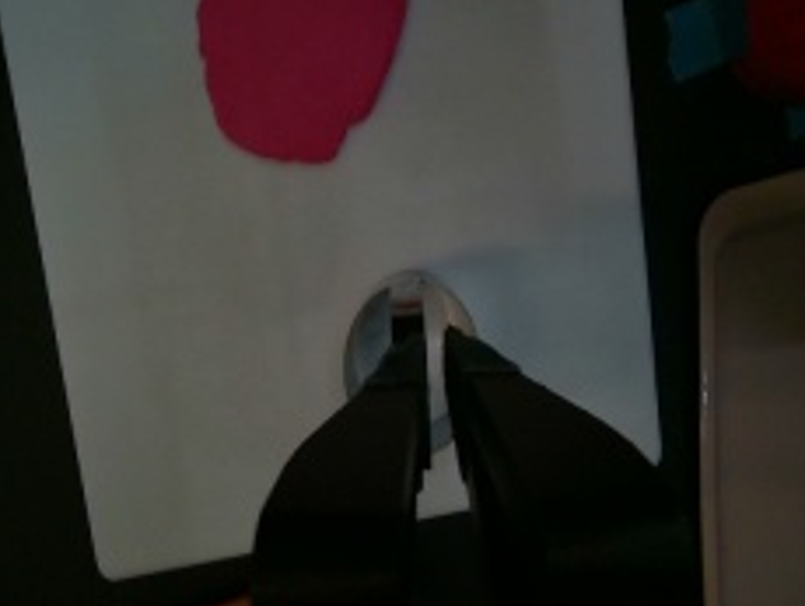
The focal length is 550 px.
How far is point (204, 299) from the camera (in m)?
0.252
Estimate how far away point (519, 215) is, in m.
0.248
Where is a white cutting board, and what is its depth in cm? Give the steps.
Pixel: (204, 292)
Opposite edges: (35, 216), (628, 109)
Span in pixels = sqrt((628 - 35)^2 + (216 - 109)^2) = 603 px
Actual span: about 27.3 cm
Depth = focal length * actual span / span in pixels = 550 * 27.3 / 603 = 24.9 cm
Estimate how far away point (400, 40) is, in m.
0.243
